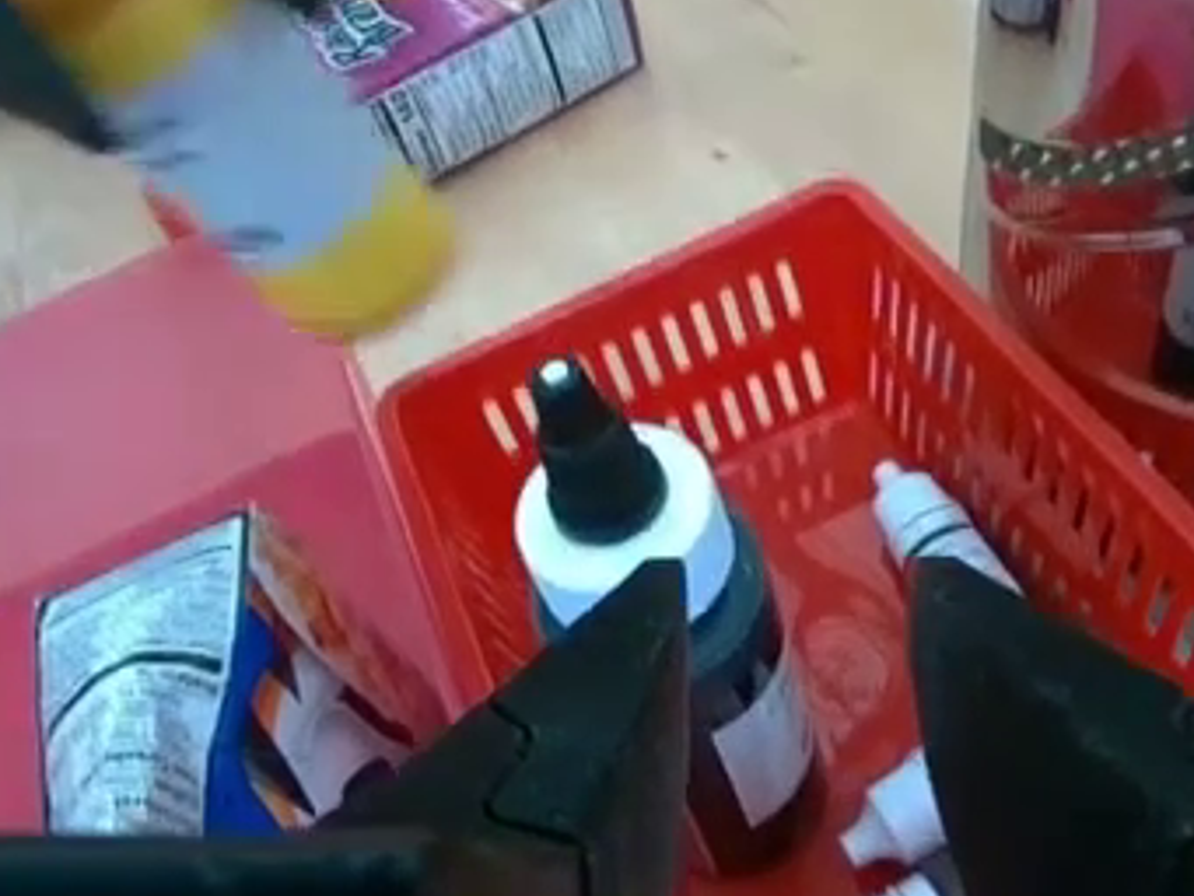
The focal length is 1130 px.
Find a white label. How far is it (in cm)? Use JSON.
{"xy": [246, 134], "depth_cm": 16.5}
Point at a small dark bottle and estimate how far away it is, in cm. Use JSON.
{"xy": [621, 505], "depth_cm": 13.2}
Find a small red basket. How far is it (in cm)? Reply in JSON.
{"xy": [800, 344], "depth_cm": 25.3}
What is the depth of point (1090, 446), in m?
0.179
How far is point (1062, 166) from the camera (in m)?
0.169
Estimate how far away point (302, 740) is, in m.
0.176
